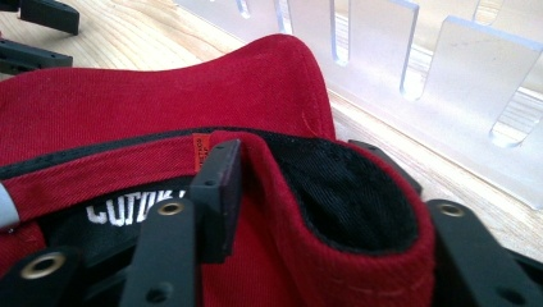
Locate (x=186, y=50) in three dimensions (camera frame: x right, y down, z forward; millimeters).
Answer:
(-64, -81, 216)

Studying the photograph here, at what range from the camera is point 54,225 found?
100 mm

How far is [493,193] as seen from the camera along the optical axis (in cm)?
12.4

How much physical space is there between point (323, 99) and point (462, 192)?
0.078 m

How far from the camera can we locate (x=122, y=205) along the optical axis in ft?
0.376

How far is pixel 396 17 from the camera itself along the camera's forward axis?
4.06 inches

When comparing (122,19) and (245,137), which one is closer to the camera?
(245,137)

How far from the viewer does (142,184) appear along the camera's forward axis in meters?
0.115

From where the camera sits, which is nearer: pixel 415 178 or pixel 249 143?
pixel 249 143

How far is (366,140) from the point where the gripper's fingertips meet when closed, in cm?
5.9

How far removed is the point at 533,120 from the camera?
93mm

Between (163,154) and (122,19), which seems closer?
(163,154)

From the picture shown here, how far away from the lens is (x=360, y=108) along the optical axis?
15.7 cm

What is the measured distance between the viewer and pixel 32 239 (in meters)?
0.092

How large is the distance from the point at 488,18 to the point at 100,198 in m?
0.204

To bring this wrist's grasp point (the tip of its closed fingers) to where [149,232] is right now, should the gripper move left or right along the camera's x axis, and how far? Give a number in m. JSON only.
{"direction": "left", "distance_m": 0.036}

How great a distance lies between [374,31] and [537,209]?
0.103 m

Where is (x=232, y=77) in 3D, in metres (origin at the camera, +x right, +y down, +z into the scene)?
(-0.021, -0.046, 0.165)

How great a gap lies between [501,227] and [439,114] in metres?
0.054

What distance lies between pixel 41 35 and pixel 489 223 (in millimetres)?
375

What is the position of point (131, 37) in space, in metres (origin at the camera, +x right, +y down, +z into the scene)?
(-0.119, -0.101, 0.238)

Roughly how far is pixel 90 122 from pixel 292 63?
115 mm

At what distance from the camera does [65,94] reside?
0.516 feet

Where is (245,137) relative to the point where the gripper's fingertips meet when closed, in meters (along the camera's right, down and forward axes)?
(-0.018, -0.010, -0.006)

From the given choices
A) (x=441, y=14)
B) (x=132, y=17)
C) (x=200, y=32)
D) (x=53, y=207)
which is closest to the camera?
(x=53, y=207)

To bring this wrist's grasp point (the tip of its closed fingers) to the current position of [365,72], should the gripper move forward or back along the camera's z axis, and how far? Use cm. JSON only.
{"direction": "forward", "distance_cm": 2.4}

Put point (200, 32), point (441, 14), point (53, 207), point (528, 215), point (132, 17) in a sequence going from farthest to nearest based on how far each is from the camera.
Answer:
1. point (132, 17)
2. point (200, 32)
3. point (441, 14)
4. point (528, 215)
5. point (53, 207)
